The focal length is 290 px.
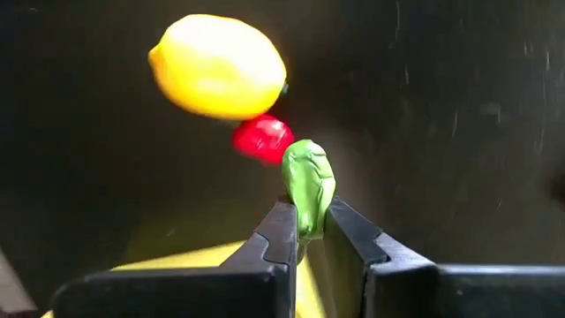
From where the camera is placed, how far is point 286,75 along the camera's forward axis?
0.17m

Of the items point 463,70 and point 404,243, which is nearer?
point 463,70

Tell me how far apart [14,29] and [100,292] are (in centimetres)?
23.3

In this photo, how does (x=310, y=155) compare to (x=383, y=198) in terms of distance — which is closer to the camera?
(x=310, y=155)

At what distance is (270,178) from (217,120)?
0.05m

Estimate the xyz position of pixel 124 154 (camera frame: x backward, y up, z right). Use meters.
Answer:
(-0.200, 0.004, -0.114)

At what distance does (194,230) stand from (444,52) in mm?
203

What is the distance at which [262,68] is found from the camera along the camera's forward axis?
5.62 inches

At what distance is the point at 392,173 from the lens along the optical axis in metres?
0.19

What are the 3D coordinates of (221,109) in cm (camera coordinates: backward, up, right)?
(-14.9, 2.6, -3.4)

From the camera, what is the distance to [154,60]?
5.81 inches

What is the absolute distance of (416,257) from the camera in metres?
0.06

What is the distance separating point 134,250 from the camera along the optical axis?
0.734 ft

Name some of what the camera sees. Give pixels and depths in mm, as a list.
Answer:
- lemon [217, 65]: 136 mm

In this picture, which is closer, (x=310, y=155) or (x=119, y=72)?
(x=310, y=155)

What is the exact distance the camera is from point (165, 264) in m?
0.22

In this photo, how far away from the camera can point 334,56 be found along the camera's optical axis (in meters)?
0.17

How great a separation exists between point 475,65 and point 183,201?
0.21m
